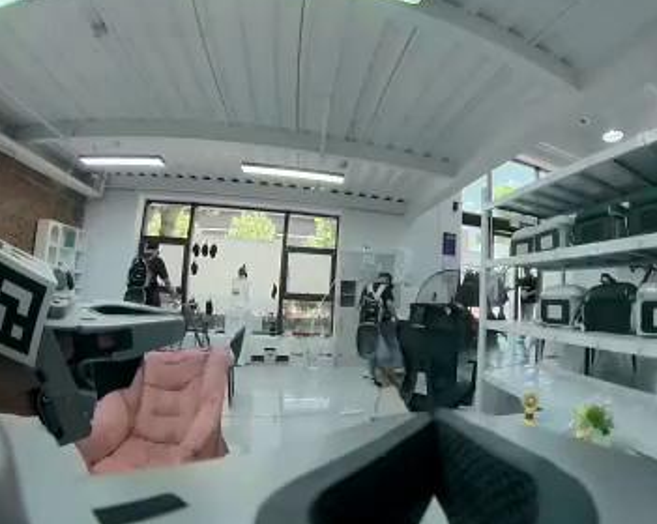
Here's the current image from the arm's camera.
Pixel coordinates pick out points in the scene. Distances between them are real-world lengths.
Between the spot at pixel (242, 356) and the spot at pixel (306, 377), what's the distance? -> About 121cm.
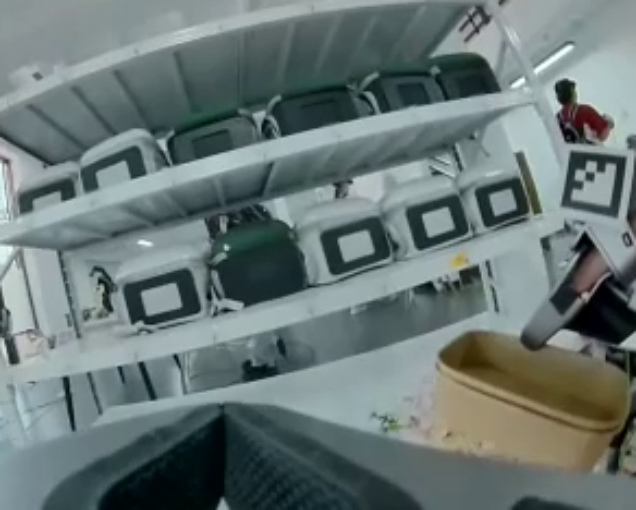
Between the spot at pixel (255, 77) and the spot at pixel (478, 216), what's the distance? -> About 97cm.
